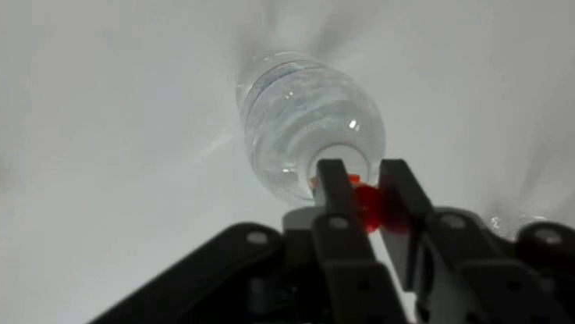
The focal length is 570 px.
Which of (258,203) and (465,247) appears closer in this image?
(465,247)

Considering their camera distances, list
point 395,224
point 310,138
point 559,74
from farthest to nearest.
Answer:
1. point 559,74
2. point 310,138
3. point 395,224

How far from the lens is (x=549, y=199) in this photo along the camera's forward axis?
0.45 m

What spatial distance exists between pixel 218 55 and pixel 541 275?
30.3 centimetres

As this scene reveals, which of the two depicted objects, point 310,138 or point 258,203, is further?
point 258,203

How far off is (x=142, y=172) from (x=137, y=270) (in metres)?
0.08

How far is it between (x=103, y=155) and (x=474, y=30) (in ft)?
0.91

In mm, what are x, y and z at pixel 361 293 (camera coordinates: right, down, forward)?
(12, 22, 97)

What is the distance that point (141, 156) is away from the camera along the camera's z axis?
0.40 m

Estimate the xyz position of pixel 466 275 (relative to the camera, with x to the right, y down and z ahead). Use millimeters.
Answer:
(31, 20, 104)

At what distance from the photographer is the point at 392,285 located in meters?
0.10

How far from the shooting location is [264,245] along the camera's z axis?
0.385 feet

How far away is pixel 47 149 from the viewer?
39.4 cm

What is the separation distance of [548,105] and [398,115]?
4.36 inches

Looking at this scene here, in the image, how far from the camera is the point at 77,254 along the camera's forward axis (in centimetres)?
41.9

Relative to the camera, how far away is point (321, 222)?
12.8 cm

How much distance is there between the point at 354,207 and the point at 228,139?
27.6 cm

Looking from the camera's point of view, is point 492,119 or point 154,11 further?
point 492,119

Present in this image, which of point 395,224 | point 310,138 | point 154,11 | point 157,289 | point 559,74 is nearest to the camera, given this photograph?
point 157,289

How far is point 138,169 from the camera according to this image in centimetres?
40.5

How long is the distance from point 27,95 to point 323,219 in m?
0.32

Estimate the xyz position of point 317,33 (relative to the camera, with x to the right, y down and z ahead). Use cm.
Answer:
(2.0, -8.8, 39.2)

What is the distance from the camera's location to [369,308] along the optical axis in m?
0.09
